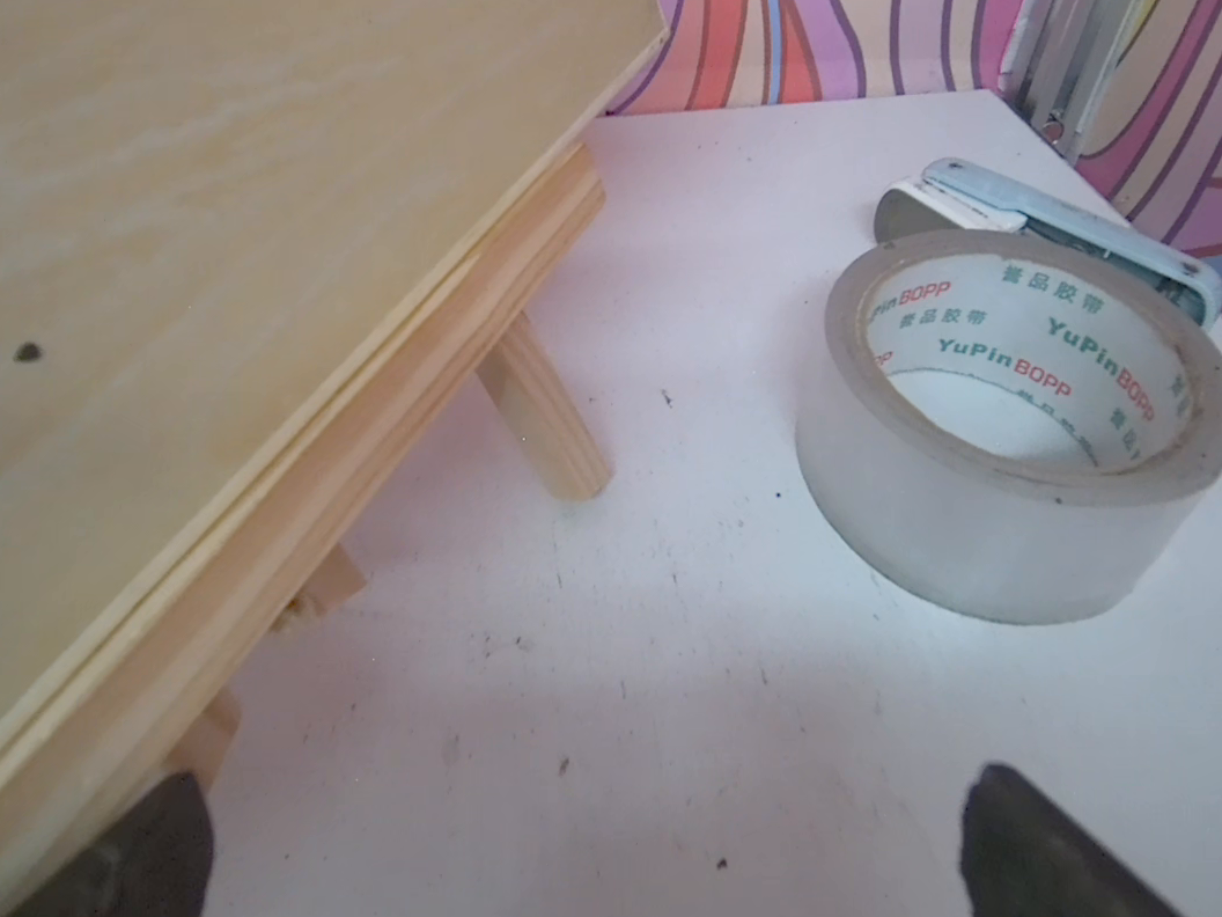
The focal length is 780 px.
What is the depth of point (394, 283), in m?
0.15
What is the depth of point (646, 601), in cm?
20.5
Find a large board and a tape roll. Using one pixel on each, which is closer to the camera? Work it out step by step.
Large board: pixel (80, 14), depth ≈ 10.1 cm
Tape roll: pixel (1021, 405), depth ≈ 24.7 cm
Compare the depths: 10.1 < 24.7
Answer: large board
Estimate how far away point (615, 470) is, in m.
0.24
